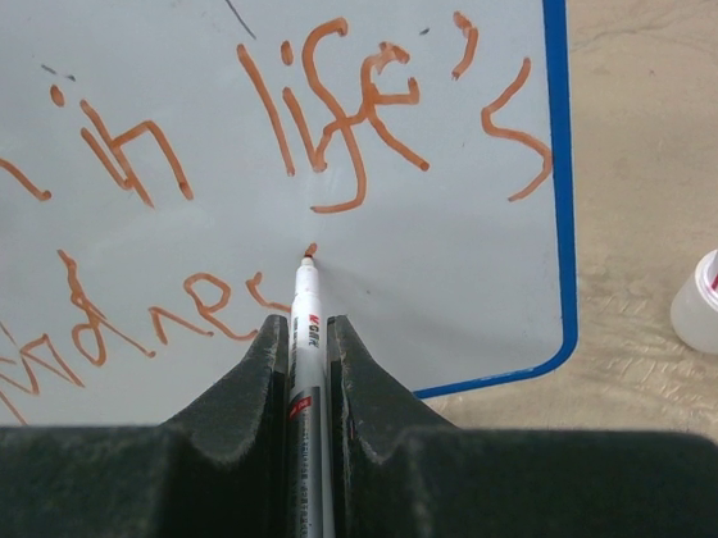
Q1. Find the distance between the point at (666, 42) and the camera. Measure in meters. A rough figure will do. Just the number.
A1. 0.36

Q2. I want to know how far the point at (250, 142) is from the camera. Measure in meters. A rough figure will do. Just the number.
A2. 0.17

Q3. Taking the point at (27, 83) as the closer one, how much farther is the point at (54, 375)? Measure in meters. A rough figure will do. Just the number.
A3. 0.08

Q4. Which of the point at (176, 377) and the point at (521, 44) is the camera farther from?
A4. point at (176, 377)

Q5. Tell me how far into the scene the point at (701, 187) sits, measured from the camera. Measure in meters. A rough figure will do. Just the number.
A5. 0.30

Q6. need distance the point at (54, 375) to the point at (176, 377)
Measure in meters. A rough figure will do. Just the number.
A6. 0.05

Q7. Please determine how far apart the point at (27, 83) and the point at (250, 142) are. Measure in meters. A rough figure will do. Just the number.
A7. 0.07

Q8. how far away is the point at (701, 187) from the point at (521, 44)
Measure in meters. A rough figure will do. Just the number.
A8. 0.20

